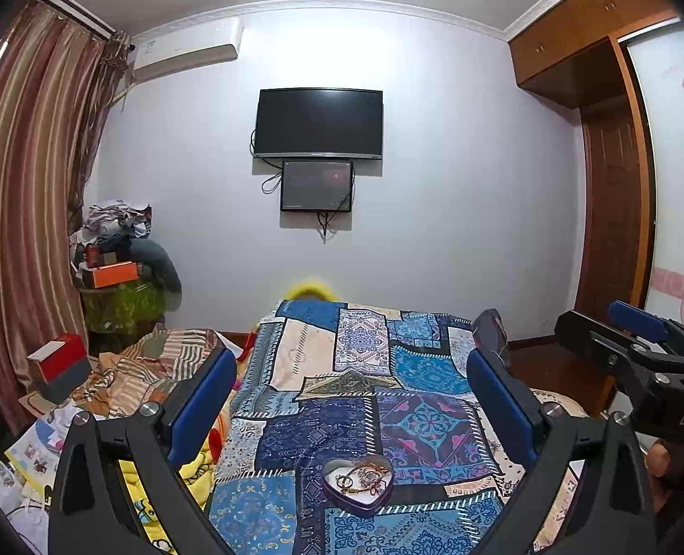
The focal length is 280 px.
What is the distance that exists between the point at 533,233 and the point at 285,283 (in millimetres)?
1757

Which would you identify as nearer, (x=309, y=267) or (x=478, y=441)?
(x=478, y=441)

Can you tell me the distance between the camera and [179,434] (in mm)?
71

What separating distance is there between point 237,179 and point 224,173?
98 mm

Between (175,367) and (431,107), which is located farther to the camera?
(431,107)

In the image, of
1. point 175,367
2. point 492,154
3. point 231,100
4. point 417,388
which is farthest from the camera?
point 492,154

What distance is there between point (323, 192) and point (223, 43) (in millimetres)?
1221

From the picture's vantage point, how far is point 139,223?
1.352m

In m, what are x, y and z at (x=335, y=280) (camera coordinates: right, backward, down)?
(-0.037, -1.684, 0.017)

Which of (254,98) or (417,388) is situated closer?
(417,388)

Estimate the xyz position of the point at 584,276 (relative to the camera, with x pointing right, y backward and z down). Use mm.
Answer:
(1895, -1602, 6)

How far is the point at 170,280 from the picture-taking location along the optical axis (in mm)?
1514

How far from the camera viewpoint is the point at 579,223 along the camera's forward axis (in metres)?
1.665

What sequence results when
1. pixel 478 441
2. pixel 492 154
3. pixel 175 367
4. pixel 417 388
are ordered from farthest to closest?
pixel 492 154
pixel 175 367
pixel 417 388
pixel 478 441

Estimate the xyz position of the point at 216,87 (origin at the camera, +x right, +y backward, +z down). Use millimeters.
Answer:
(-826, -1384, -1218)

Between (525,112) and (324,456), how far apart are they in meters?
2.311

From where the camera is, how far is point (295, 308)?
0.948 metres

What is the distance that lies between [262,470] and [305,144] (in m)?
1.506

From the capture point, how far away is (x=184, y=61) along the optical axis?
1.257 m

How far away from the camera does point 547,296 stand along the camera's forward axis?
179.3 centimetres

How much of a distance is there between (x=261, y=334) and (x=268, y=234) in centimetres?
91.4

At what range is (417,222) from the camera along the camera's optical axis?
1628mm

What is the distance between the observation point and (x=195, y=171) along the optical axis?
4.908 ft
